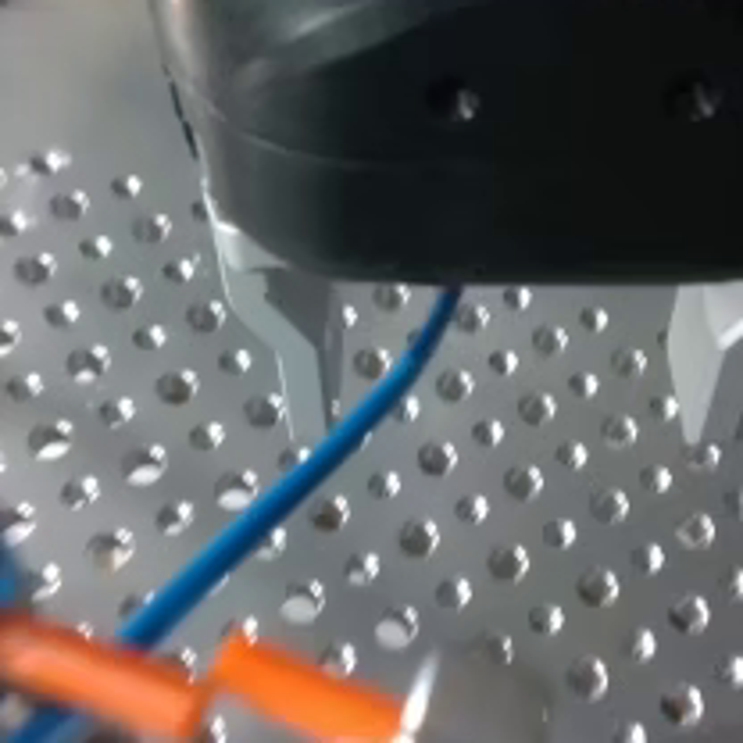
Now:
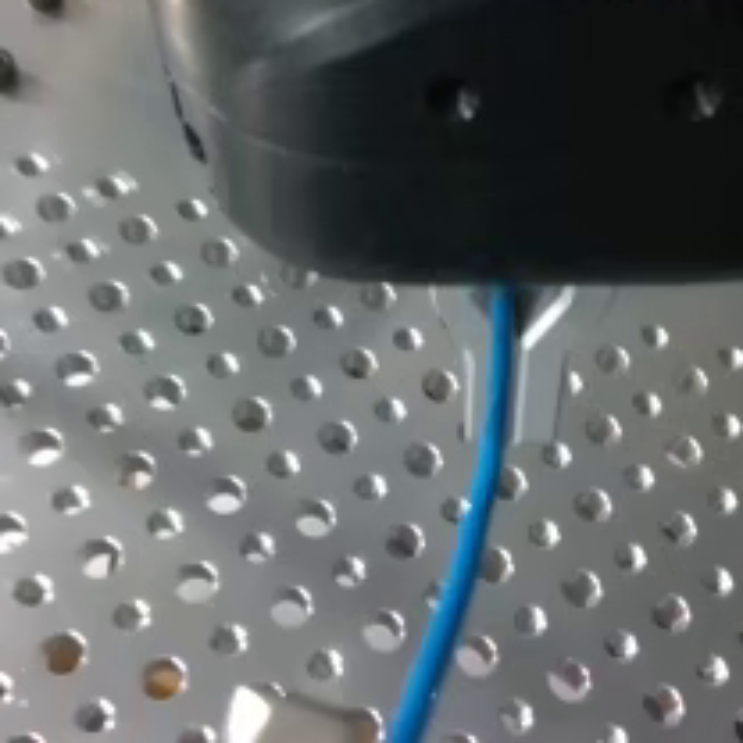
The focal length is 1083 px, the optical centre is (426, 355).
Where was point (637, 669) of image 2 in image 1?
[568, 651]
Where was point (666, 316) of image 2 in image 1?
[606, 299]
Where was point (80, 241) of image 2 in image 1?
[11, 216]
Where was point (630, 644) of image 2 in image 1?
[561, 626]
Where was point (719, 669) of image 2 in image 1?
[653, 653]
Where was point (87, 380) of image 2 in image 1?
[10, 353]
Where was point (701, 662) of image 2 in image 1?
[635, 646]
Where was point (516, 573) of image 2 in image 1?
[445, 552]
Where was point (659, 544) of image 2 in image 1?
[594, 526]
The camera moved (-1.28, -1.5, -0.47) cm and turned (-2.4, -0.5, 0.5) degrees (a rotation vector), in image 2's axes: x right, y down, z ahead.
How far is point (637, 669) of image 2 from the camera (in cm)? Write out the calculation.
Same point in image 1: (568, 651)
Lens distortion: small
Without the rotation = (568, 651) rotated by (2.4, 0.5, -0.5) degrees = (578, 602)
Parallax in y = 602 - 669 = -67 px
Pixels from centre = 602 - 355 = 247 px
Depth = (focal length * move down - pixels from centre * move ahead) / parallax = (1083 * (-1.5) - 247 * (-0.47)) / (-67) = (-1624.5 - (-116.09)) / (-67) = -1508.41 / (-67) = 22.5 cm
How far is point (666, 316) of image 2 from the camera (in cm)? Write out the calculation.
Same point in image 1: (606, 299)
Lens distortion: small
Without the rotation = (606, 299) rotated by (2.4, 0.5, -0.5) degrees = (616, 252)
Parallax in y = 252 - 316 = -64 px
Pixels from centre = 252 - 355 = -103 px
Depth = (focal length * move down - pixels from centre * move ahead) / parallax = (1083 * (-1.5) - (-103) * (-0.47)) / (-64) = (-1624.5 - 48.41) / (-64) = -1672.91 / (-64) = 26.1 cm
